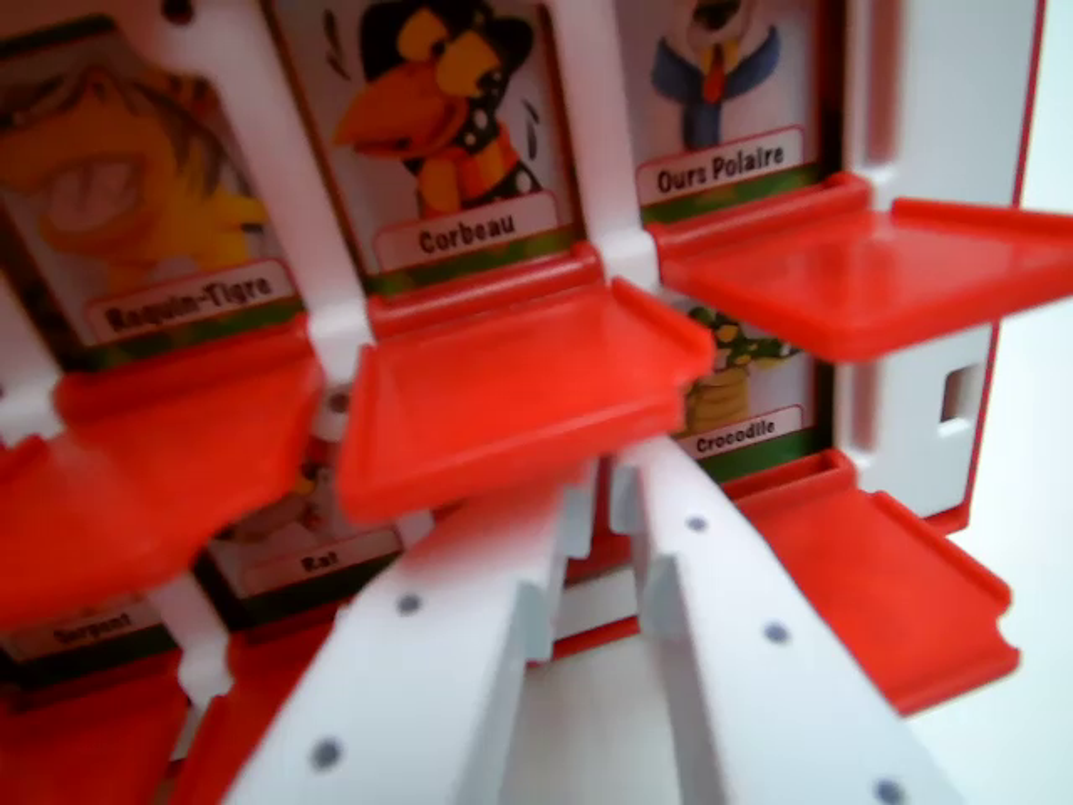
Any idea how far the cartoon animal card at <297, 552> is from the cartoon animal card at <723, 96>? 7.8 cm.
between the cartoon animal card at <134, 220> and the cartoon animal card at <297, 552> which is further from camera The cartoon animal card at <297, 552>.
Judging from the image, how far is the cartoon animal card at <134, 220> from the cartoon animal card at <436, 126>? 3.2 cm.
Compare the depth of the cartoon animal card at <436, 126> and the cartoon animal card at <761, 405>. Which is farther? The cartoon animal card at <761, 405>.
